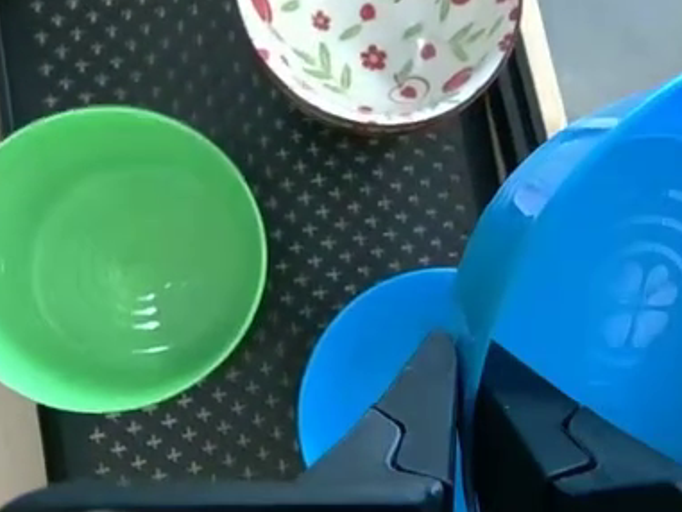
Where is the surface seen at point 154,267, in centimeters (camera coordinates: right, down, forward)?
(-8.5, 0.6, 28.4)

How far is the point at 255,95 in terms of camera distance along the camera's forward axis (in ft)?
0.999

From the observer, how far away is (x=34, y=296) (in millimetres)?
273

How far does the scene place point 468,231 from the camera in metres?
0.301

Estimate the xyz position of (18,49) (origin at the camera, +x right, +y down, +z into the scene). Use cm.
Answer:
(-15.2, -9.8, 29.9)

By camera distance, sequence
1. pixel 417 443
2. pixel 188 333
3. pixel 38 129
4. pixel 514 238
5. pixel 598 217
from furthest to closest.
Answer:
pixel 188 333 > pixel 38 129 > pixel 598 217 > pixel 514 238 > pixel 417 443

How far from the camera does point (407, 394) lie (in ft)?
0.256

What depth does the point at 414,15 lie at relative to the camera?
0.284 meters

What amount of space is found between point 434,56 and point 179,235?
0.147 meters

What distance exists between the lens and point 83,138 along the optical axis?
0.842ft

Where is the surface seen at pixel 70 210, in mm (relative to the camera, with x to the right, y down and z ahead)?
(-120, -20, 280)

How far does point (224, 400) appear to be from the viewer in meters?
0.286

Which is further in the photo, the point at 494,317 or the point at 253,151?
the point at 253,151

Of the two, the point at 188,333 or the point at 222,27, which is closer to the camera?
the point at 188,333

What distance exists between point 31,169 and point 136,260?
0.187 feet

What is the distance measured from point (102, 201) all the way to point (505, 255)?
0.785 ft

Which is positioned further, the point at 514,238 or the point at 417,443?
the point at 514,238

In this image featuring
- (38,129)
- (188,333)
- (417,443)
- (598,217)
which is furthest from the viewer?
(188,333)

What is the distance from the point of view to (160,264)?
28.4 centimetres

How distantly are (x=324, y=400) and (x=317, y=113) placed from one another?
0.116 meters

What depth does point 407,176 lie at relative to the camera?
304 mm

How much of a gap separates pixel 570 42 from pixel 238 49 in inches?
43.88

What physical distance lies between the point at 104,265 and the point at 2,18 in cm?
13.0
